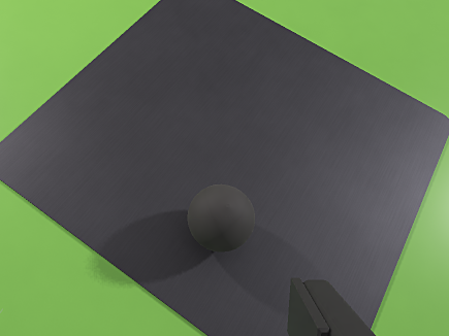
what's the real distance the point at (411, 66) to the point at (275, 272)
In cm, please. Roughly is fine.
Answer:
Around 25 centimeters.
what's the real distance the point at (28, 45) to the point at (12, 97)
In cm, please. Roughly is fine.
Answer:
Around 6 centimeters.
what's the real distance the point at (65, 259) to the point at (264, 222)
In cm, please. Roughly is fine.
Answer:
Around 14 centimeters.
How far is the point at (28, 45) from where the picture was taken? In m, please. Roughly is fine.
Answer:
About 0.32 meters from the camera.
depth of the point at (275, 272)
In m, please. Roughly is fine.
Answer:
It's 0.27 meters away.
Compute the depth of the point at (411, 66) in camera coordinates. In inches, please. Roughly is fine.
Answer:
Approximately 15 inches.
